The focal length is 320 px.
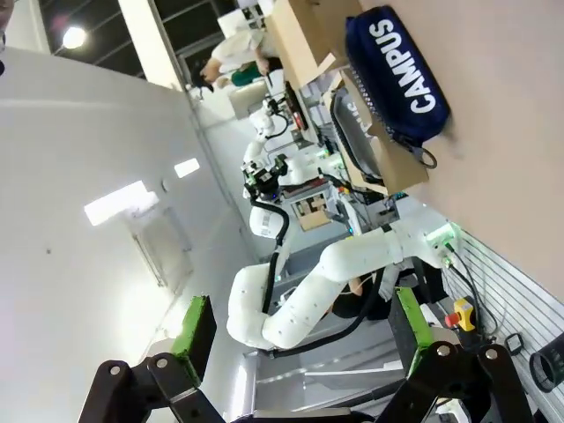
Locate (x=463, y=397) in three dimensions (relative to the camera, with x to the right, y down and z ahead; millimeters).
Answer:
(60, 60, 83)

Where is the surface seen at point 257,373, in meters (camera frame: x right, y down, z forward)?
(-0.314, 1.996, 3.799)

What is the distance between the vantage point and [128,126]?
3221 mm

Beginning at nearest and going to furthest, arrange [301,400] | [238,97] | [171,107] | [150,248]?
1. [150,248]
2. [301,400]
3. [171,107]
4. [238,97]

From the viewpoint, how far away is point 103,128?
8.816ft

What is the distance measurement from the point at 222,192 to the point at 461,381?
598.9 cm

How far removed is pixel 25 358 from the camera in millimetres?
1143

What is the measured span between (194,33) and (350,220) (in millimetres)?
5407

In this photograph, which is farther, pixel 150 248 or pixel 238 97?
pixel 238 97

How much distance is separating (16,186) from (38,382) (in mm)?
1132

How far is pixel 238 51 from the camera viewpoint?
2265 millimetres

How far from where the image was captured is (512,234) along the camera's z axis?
1.081 ft

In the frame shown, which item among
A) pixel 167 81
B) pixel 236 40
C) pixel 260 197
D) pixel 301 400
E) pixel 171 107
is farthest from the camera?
pixel 167 81

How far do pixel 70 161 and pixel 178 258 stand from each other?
5.047ft

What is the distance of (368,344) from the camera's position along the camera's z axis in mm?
3561

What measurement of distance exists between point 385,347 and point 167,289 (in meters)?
2.499

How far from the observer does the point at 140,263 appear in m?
2.592

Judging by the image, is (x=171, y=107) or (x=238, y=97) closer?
(x=171, y=107)

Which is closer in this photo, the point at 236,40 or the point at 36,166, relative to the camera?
the point at 36,166

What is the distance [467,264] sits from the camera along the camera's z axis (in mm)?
793

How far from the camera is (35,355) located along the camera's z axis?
3.994 ft

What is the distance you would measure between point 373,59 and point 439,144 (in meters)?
0.165

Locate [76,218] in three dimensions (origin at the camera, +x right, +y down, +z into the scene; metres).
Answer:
(-1.464, 0.010, 1.967)
